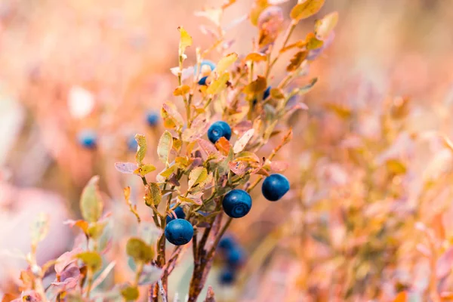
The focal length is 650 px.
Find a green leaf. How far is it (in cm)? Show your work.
Position in the image: (91, 201)
Edge pixels: (90, 221), (93, 176)
Apparent size = sqrt((93 - 90)**2 + (221 - 176)**2) = 45 px
Actual size ~ 1.3 cm
Depth = focal length * actual size / apparent size = 650 * 1.3 / 45 = 18.8 cm
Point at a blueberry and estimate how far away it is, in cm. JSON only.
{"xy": [179, 232], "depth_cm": 16.4}
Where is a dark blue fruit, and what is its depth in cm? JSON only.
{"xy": [275, 187], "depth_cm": 18.8}
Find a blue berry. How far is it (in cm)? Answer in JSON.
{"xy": [237, 203], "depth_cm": 17.3}
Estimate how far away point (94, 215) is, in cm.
18.8
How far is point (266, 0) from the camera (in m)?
0.191
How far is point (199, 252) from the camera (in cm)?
18.6
